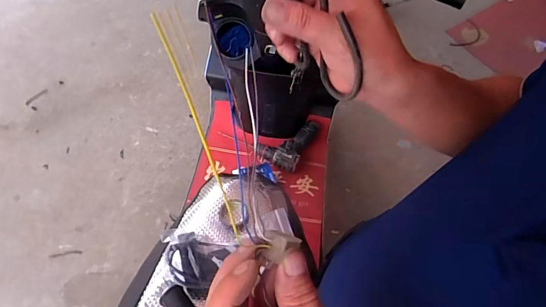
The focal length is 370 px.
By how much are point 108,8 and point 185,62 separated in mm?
566

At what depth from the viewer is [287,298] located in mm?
205

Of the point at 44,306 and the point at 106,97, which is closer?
the point at 44,306

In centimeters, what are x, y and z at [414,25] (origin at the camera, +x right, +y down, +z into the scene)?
(68.9, -62.7, 179.2)

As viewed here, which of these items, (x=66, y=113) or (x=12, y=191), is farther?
(x=66, y=113)

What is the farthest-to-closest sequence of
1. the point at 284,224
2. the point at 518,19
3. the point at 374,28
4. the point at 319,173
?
the point at 518,19
the point at 319,173
the point at 284,224
the point at 374,28

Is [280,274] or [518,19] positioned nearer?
[280,274]

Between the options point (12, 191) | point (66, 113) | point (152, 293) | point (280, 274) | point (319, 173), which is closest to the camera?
point (280, 274)

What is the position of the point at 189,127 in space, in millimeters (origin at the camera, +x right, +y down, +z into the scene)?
(-366, -114, 1614)

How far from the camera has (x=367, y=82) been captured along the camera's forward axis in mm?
289

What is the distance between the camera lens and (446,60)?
181.9 centimetres

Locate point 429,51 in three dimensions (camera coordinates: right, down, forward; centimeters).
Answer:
(77.5, -50.5, 181.2)

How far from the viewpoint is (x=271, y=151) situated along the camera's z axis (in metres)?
1.12

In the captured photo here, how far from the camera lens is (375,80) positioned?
11.28 inches

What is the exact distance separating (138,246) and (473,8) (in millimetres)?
1911

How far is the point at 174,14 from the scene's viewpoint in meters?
1.88

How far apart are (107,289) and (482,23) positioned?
199.0 centimetres

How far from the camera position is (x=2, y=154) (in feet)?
4.80

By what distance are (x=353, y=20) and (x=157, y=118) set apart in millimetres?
1471

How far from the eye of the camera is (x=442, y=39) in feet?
5.84

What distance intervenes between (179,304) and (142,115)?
1.27 metres

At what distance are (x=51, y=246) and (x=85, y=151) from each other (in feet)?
1.29

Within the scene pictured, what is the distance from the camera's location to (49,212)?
4.525 ft
